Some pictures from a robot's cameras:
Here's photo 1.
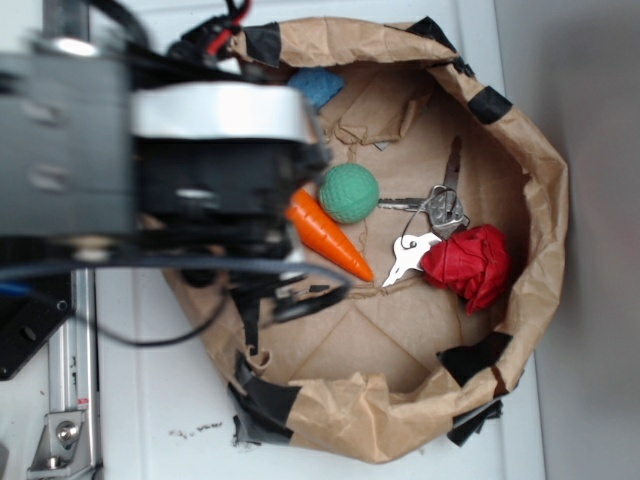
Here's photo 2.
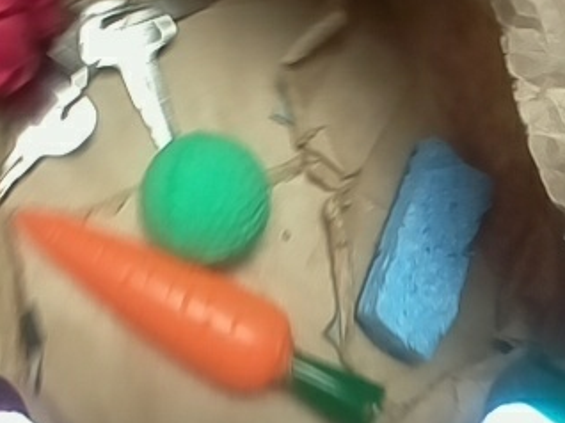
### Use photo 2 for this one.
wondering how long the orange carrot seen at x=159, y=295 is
about 10.3 cm

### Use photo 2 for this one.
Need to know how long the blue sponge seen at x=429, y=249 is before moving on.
about 7.0 cm

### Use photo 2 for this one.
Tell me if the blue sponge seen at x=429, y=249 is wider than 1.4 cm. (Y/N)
Y

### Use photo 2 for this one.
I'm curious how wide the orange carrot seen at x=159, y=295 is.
about 2.6 cm

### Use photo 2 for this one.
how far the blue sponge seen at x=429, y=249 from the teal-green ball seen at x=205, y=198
about 7.6 cm

